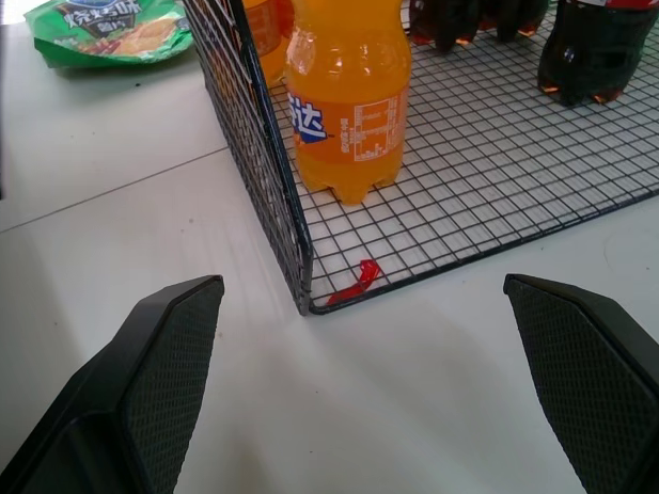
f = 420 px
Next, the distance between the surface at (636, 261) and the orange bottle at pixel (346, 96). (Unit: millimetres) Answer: 164 millimeters
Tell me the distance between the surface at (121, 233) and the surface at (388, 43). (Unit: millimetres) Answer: 177 millimeters
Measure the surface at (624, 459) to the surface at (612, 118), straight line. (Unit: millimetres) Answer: 300 millimeters
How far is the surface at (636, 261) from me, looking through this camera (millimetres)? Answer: 208 millimeters
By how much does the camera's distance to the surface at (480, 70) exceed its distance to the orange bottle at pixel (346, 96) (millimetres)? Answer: 153 millimeters
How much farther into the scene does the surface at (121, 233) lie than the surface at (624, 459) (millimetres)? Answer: 178 millimeters
